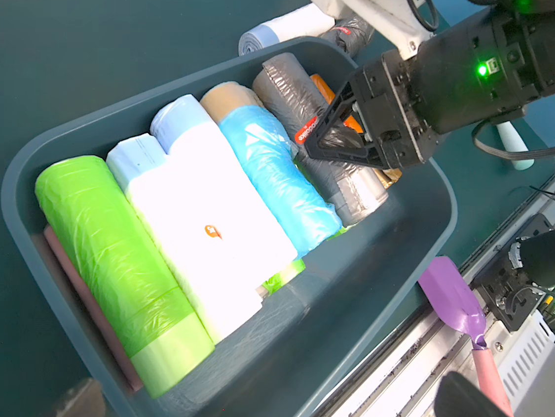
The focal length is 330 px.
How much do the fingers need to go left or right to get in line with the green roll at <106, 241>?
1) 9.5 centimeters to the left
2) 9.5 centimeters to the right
1
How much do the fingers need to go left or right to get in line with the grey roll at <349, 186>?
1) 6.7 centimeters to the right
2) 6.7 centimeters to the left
1
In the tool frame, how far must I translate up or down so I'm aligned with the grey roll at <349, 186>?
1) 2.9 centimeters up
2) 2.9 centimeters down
2
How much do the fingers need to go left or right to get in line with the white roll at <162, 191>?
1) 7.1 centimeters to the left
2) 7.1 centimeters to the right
1
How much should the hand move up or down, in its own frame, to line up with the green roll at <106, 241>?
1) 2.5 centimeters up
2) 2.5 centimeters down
2
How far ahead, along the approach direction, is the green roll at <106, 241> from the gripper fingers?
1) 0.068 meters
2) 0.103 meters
2
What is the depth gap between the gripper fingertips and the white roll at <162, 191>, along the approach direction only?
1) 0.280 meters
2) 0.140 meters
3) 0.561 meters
2
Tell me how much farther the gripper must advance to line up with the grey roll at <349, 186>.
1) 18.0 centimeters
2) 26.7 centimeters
1
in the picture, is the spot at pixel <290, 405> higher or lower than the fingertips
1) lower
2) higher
1
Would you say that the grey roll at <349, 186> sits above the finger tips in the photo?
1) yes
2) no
1
